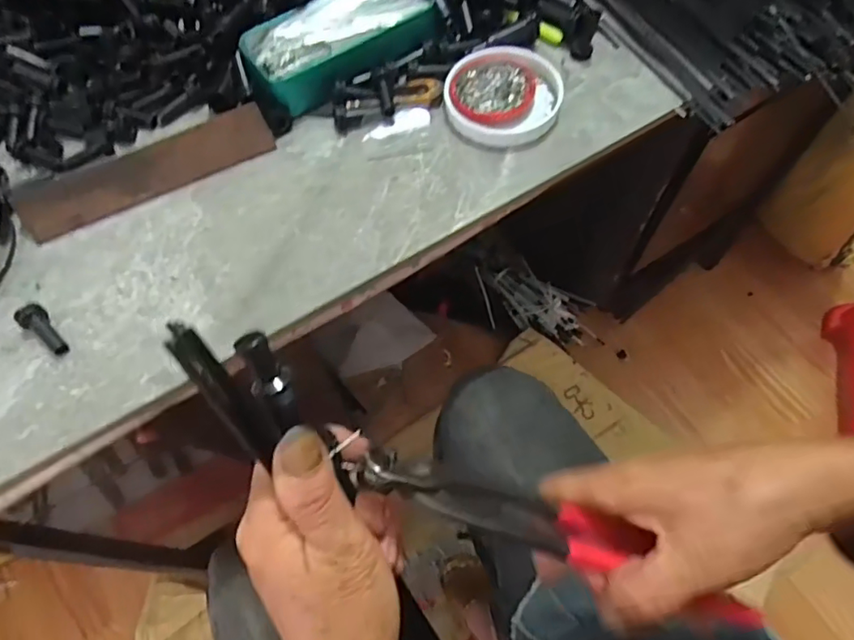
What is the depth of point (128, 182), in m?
0.412
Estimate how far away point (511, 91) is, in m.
0.437
